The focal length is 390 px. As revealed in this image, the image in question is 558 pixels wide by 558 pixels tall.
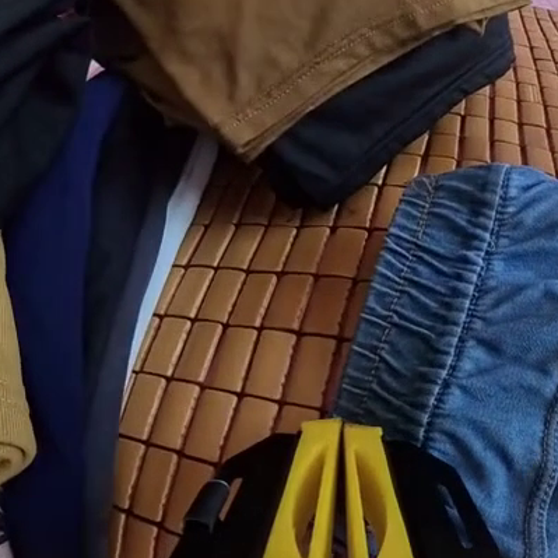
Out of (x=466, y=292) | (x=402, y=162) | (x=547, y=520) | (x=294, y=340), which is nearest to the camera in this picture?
(x=547, y=520)

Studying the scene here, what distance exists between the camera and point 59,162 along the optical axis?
20.4 centimetres

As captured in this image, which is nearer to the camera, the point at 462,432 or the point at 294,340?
the point at 462,432

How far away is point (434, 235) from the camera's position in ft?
0.668

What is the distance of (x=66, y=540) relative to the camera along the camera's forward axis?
0.509 ft

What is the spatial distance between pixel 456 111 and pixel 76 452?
406 millimetres

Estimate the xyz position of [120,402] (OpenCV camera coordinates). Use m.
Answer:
(-0.099, 0.069, 0.227)

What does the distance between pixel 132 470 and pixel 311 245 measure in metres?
0.189

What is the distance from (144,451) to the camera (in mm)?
224

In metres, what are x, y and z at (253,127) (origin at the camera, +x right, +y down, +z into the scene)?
(-0.016, -0.087, 0.227)

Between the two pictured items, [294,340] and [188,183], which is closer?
[294,340]

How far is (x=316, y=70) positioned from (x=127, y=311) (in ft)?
0.598

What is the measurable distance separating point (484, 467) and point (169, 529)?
17.4 cm

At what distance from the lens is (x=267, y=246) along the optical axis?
292 millimetres

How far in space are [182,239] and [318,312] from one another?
142mm

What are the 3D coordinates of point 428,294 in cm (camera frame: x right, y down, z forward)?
(7.3, 0.5, 18.7)

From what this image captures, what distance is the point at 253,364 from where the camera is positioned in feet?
0.771

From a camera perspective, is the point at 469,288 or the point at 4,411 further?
the point at 469,288

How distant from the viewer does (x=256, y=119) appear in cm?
22.7

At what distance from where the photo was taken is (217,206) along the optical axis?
1.116 feet

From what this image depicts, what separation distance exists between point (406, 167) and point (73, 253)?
0.238 meters

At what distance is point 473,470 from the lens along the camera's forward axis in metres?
0.137

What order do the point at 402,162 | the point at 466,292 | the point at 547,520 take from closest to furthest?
the point at 547,520
the point at 466,292
the point at 402,162
